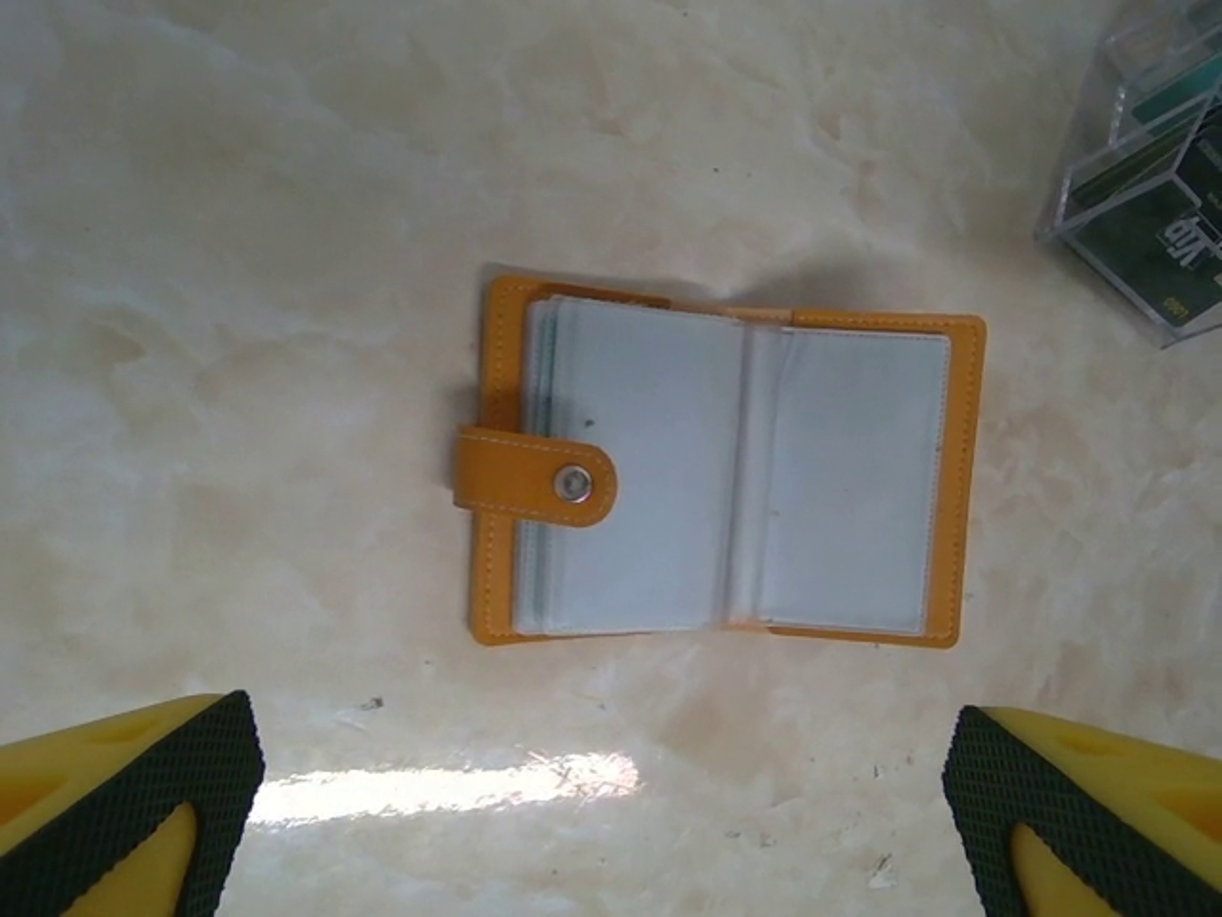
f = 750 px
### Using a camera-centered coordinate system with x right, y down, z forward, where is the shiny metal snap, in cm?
[-0.6, 0.5, 19.0]

